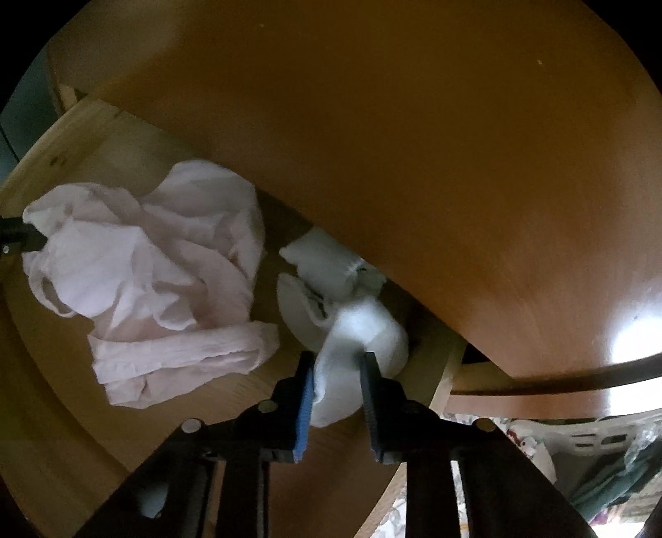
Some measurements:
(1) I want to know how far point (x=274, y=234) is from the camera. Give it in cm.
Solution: 17.3
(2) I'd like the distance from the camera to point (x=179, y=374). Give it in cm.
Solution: 12.1
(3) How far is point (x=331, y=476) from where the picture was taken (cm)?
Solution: 13.9
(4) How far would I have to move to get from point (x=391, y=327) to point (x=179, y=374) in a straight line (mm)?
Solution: 126
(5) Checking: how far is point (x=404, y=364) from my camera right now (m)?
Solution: 0.159
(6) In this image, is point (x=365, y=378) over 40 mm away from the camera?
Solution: yes
